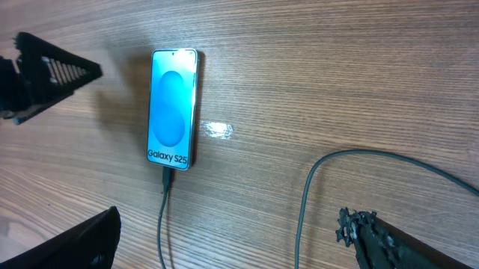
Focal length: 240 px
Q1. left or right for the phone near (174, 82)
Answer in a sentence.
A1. To line up with the phone near (174, 82), the gripper must shift left.

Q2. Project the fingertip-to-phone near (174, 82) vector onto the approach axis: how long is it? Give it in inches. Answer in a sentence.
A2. Counting only the direction the gripper points, the phone near (174, 82) is ahead of the jaw tips by 8.8in.

